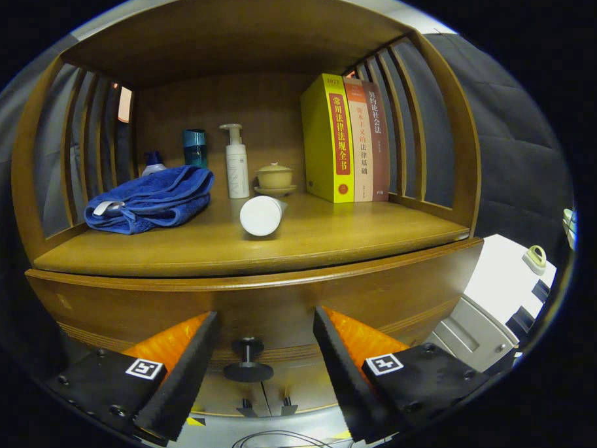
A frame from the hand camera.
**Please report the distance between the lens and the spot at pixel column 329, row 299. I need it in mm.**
146

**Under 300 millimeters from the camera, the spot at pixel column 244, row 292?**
yes

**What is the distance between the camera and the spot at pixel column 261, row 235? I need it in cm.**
19.1

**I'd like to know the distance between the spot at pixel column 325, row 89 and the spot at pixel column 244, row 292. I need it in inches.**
14.2

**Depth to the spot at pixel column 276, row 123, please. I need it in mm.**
435

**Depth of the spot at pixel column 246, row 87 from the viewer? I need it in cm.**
38.9

